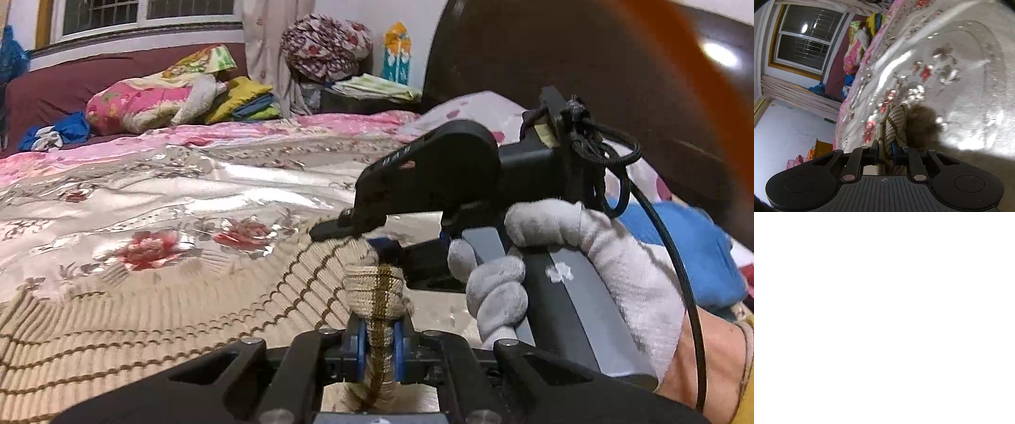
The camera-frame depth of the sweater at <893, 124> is 12.5 cm.
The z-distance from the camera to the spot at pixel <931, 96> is 20.3 cm.
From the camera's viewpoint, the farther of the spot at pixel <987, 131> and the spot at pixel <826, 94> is the spot at pixel <826, 94>.
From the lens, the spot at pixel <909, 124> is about 23.6 cm away.
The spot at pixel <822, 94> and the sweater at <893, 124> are 241.6 cm apart.
